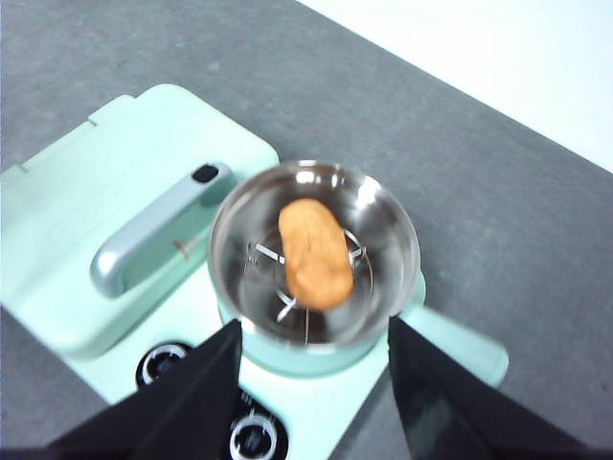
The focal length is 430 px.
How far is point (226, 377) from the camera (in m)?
0.103
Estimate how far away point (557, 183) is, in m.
0.556
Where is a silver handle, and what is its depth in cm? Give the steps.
Location: (201, 191)
Opposite edges: (95, 284), (231, 172)
Apparent size = √((231 − 95)² + (284 − 172)²) = 176 px
Actual size ≈ 13.4 cm
Distance from the camera = focal length × actual size ÷ apparent size = 430 × 13.4 ÷ 176 = 32.7 cm
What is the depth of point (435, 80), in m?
0.631
